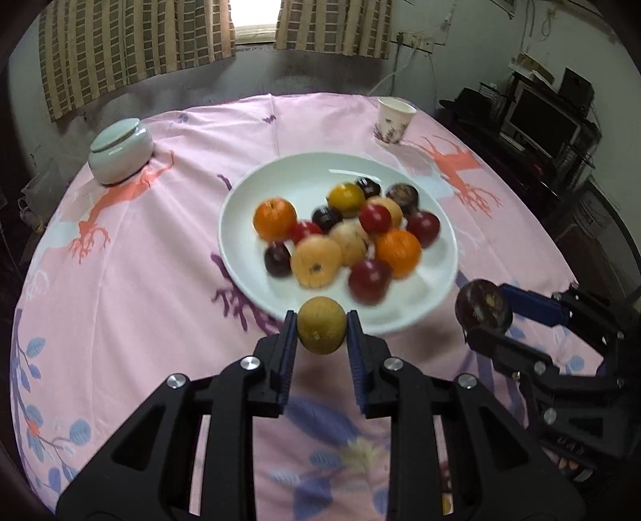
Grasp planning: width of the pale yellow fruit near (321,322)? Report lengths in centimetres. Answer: 2.4 cm
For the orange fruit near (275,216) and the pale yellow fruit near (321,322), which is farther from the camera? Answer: The orange fruit
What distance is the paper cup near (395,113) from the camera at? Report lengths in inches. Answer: 13.9 in
